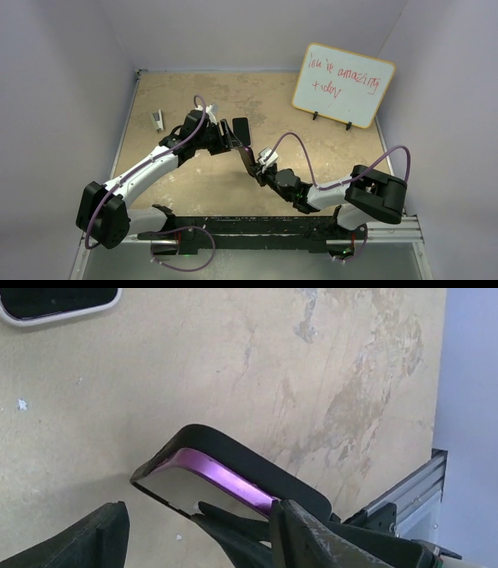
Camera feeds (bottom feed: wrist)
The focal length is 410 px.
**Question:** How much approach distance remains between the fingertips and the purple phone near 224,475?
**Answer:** 0.4 in

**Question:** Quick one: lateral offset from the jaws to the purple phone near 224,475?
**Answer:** right by 0.3 in

